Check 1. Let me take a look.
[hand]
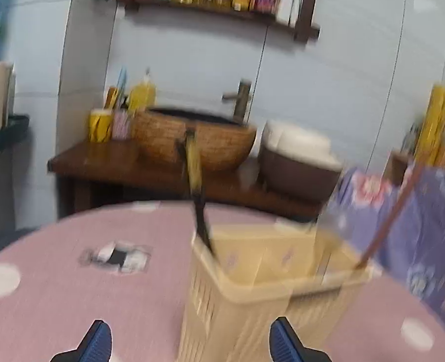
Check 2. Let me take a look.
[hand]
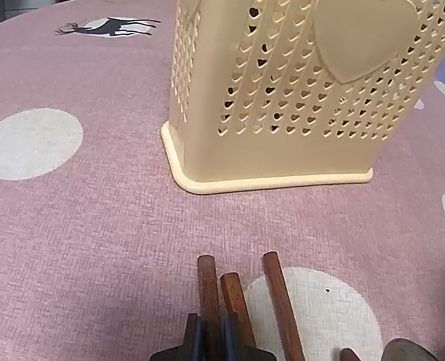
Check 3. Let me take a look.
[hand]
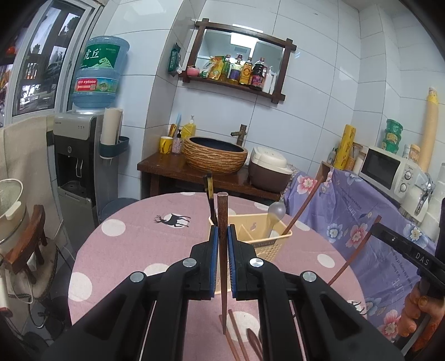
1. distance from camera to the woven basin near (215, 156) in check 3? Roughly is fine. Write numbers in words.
eight hundred forty-seven millimetres
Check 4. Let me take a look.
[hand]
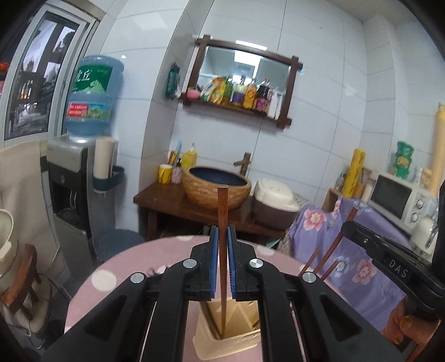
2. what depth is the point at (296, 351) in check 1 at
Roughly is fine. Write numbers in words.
eighty-three millimetres
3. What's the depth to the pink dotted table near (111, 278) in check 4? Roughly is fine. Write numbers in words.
three hundred twenty-one millimetres
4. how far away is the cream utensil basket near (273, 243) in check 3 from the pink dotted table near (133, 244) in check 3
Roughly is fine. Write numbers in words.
three hundred eighteen millimetres
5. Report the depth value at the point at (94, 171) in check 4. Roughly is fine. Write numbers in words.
five hundred eighty-three millimetres
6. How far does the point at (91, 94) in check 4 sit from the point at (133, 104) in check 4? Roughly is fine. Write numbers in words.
two hundred forty-five millimetres
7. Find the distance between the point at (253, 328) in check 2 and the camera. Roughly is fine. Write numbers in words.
one hundred twenty-eight millimetres
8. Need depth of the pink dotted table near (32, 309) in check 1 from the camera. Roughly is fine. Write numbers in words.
two hundred seventy-five millimetres
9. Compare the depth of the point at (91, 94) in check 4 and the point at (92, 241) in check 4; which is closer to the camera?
the point at (91, 94) in check 4
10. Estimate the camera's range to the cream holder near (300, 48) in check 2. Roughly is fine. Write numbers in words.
one hundred twenty-seven millimetres
